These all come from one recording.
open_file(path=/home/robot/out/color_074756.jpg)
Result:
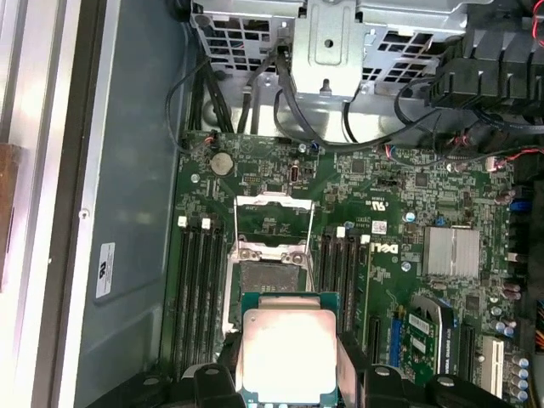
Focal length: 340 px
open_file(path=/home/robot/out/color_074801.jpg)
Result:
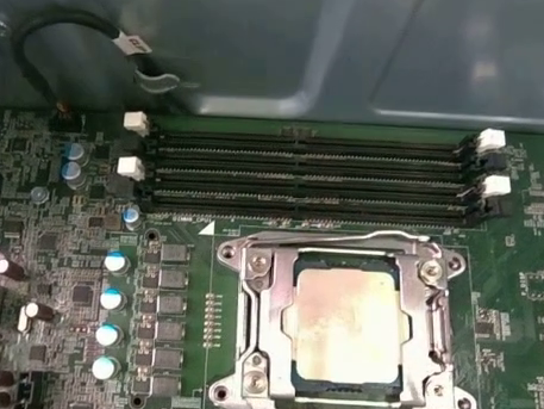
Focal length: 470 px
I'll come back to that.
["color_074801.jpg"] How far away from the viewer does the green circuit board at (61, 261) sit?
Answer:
19.4 cm
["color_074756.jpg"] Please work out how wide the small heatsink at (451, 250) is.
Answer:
4.8 cm
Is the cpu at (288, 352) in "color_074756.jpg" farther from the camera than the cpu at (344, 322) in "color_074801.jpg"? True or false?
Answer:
false
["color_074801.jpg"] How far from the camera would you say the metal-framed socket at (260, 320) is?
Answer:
18.4 cm
